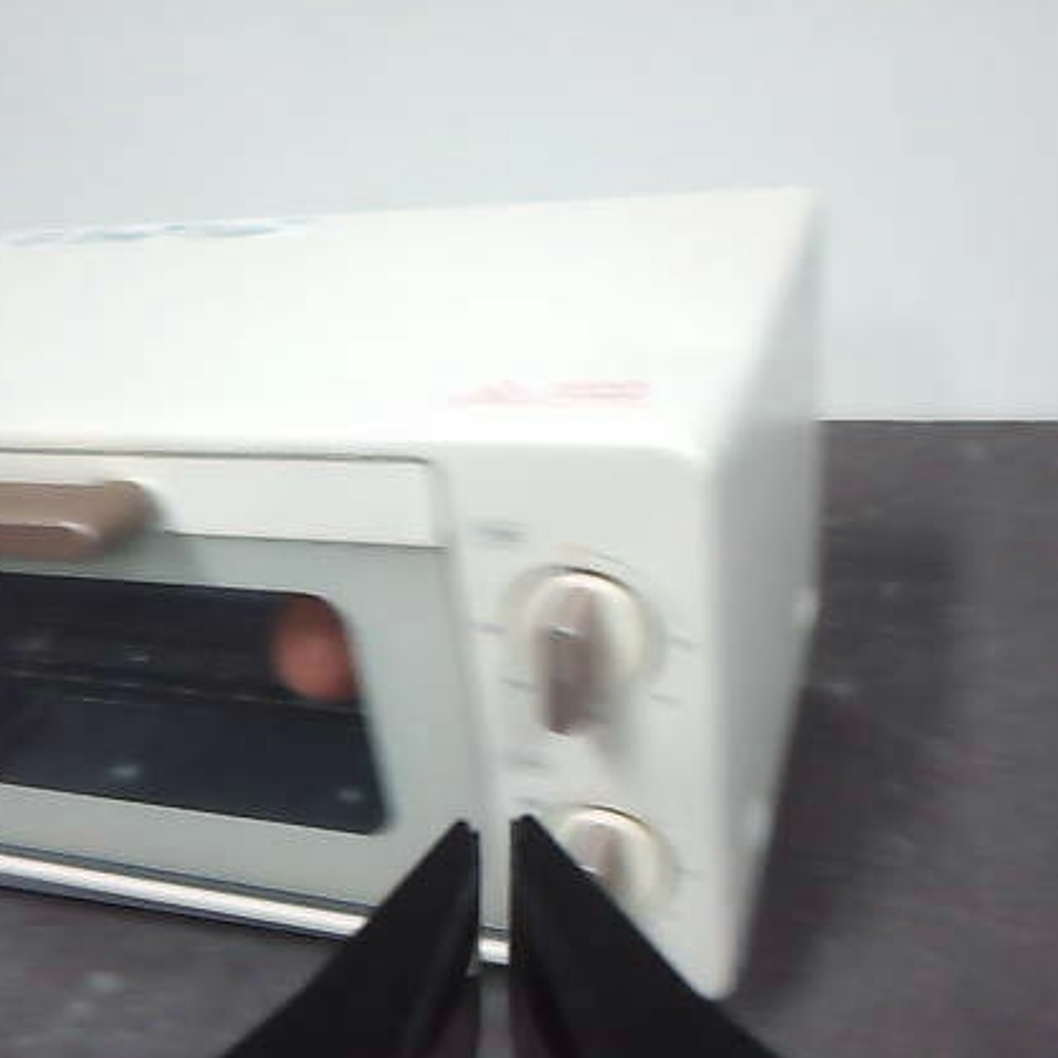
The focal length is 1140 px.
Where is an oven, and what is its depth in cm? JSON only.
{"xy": [289, 355], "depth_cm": 31.6}
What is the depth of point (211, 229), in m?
0.459
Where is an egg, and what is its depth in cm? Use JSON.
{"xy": [317, 649], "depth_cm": 34.9}
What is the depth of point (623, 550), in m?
0.255
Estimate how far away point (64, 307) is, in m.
0.389
